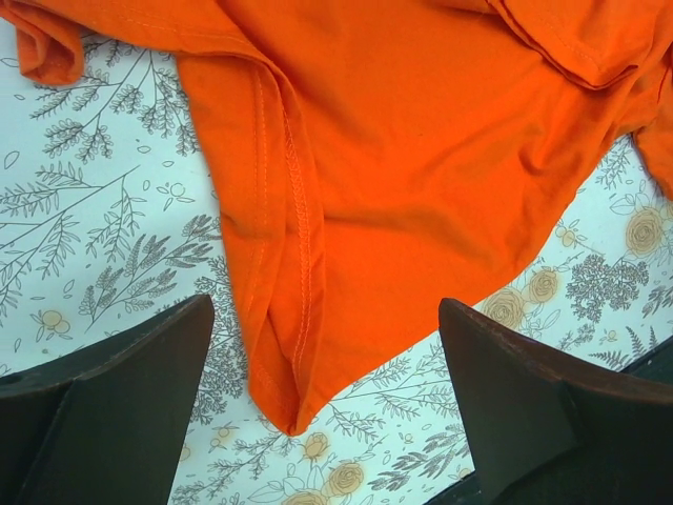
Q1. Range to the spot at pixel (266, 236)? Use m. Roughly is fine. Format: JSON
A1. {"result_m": 0.25}

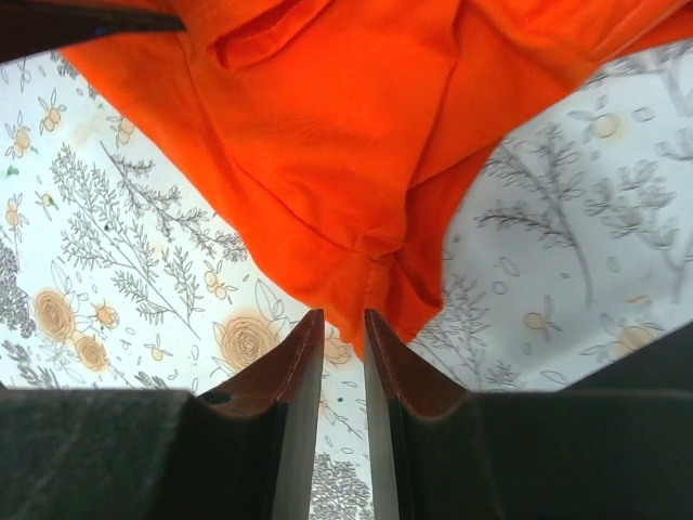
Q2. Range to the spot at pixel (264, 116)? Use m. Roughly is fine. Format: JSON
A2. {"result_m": 0.21}

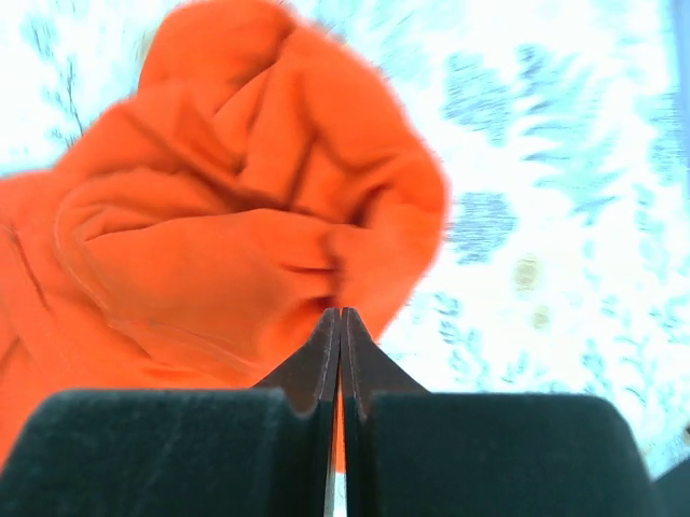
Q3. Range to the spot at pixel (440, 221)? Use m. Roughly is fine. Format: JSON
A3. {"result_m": 0.22}

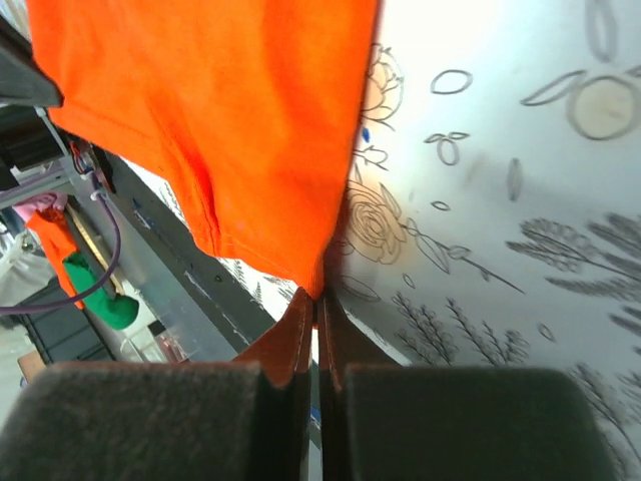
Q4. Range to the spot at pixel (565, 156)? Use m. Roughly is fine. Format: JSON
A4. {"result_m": 0.06}

